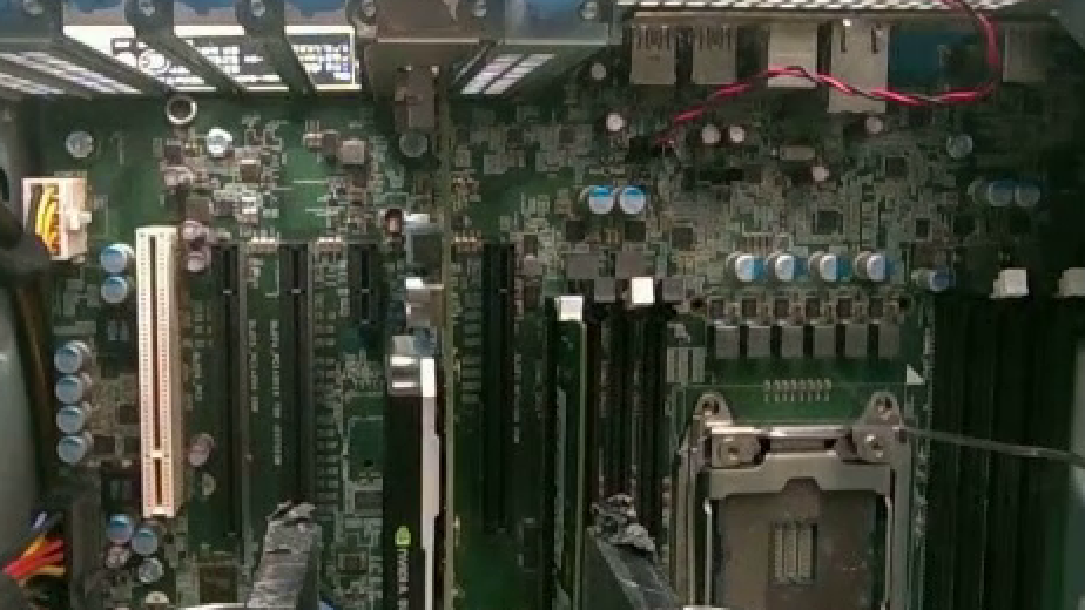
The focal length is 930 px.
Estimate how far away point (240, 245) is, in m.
0.279
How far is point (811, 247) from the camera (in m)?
0.287
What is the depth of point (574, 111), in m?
0.281
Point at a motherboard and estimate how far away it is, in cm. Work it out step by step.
Position in the image: (534, 390)
Edges: (67, 463), (939, 378)
Size in pixels = √((939 - 67)² + (463 - 378)²) = 876 px
True size ≈ 27.2 cm
Distance = focal length × true size / size in pixels = 930 × 27.2 / 876 = 28.9 cm
